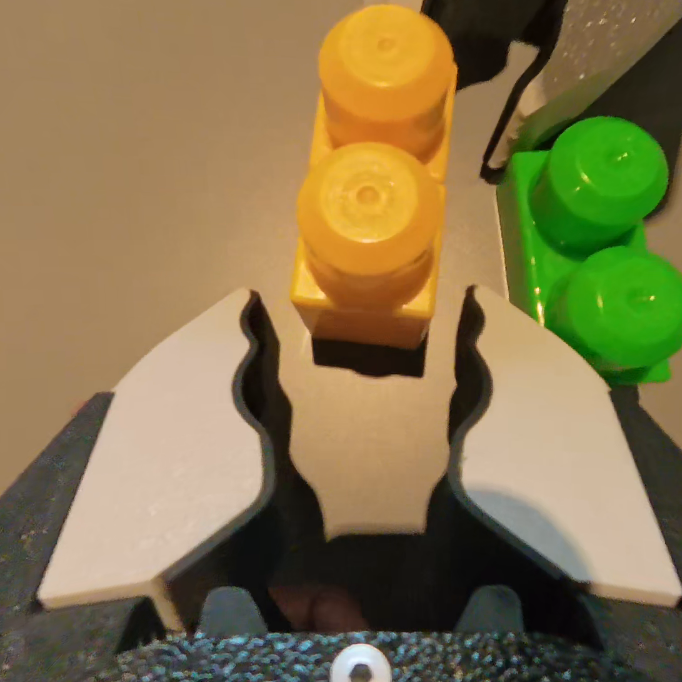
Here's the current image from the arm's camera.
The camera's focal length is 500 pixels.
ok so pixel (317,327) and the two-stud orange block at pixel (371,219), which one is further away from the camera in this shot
pixel (317,327)
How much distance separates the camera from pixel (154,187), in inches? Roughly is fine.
6 in
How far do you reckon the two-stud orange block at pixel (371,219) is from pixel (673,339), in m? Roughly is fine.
0.07 m
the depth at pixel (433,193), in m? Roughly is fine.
0.09 m
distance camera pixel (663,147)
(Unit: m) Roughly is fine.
0.15 m
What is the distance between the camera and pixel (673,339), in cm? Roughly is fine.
10 cm
